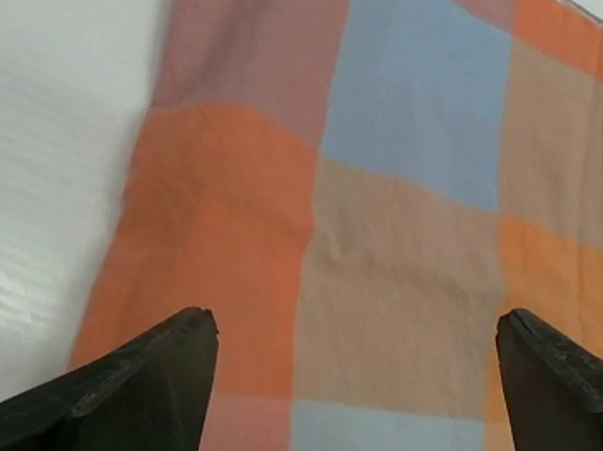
Is it the case that pixel (256, 321) is closer to the camera than the plaid cloth at (411, 176)? Return JSON.
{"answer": true}
Is it the case that pixel (69, 430) is closer to the camera than pixel (418, 167)? Return JSON.
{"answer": true}
Is it the case that pixel (81, 124) is closer to the camera than pixel (533, 184)? Return JSON.
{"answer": true}
Is it the case that pixel (182, 27) is closer to the camera than pixel (7, 428)? Return JSON.
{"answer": false}
How far does the plaid cloth at (411, 176) sit from pixel (69, 430) (centimeters)? Return JSON.
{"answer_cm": 23.7}
